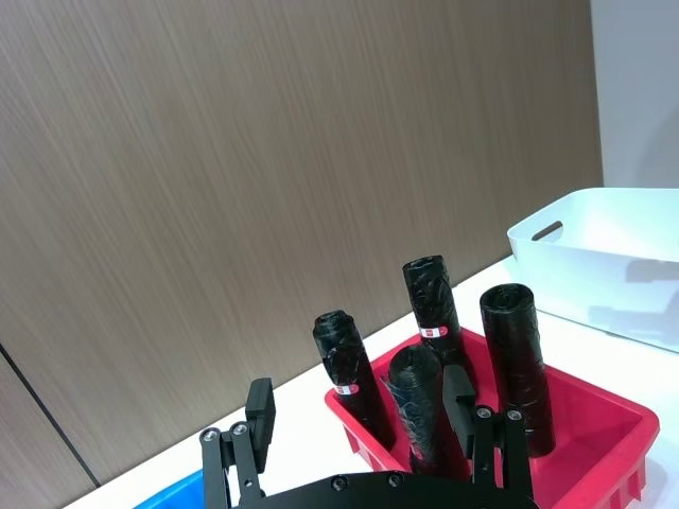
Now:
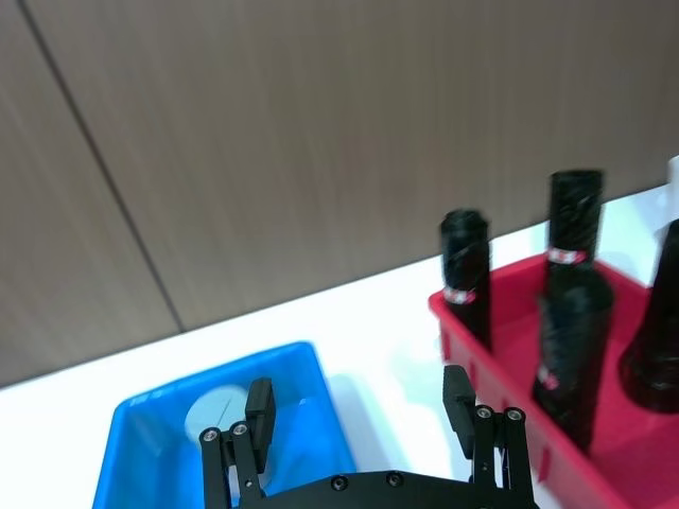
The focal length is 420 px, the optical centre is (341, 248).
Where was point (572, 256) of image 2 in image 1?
[436, 331]
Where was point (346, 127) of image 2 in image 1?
[232, 254]
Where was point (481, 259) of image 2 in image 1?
[354, 350]
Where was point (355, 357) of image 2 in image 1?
[274, 470]
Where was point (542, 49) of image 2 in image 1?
[388, 161]
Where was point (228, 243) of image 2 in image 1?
[136, 382]
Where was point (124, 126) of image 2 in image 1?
[14, 293]
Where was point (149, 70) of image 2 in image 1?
[35, 239]
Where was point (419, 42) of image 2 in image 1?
[282, 174]
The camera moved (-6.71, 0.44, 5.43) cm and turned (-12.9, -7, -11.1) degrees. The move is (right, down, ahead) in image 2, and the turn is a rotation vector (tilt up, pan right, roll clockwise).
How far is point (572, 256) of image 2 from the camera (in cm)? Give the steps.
In image 1: (436, 331)
Lens distortion: small
With the camera's turn undone = (436, 331) rotated by (12.9, 7, 11.1) degrees = (480, 259)
Shift in x = 480 − 572 = -92 px
Pixels from centre = 480 − 341 = 139 px
Depth = (focal length × move right − pixels from centre × move ahead) ÷ shift = (420 × (-6.71) − 139 × 5.43) ÷ (-92) = (-2818.2 − 754.77) ÷ (-92) = -3572.97 ÷ (-92) = 38.8 cm
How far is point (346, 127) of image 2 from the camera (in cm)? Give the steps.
In image 1: (232, 254)
Lens distortion: small
With the camera's turn undone = (232, 254) rotated by (12.9, 7, 11.1) degrees = (293, 143)
Shift in x = 293 − 346 = -53 px
Pixels from centre = 293 − 341 = -48 px
Depth = (focal length × move right − pixels from centre × move ahead) ÷ shift = (420 × (-6.71) − (-48) × 5.43) ÷ (-53) = (-2818.2 − (-260.64)) ÷ (-53) = -2557.56 ÷ (-53) = 48.3 cm
